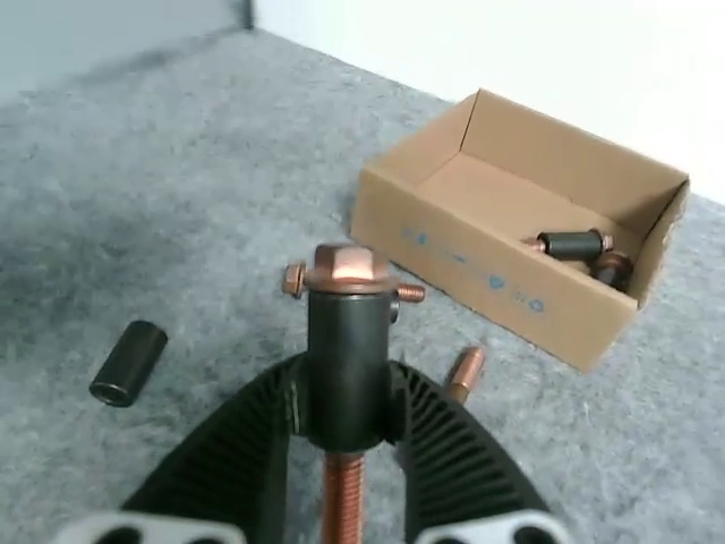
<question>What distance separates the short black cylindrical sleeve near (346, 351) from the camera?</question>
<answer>Roughly 107 mm.</answer>
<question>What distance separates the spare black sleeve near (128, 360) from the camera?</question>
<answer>Roughly 212 mm.</answer>
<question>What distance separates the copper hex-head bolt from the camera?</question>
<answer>Roughly 104 mm.</answer>
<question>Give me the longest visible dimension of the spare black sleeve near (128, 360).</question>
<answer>It comes to about 37 mm.</answer>
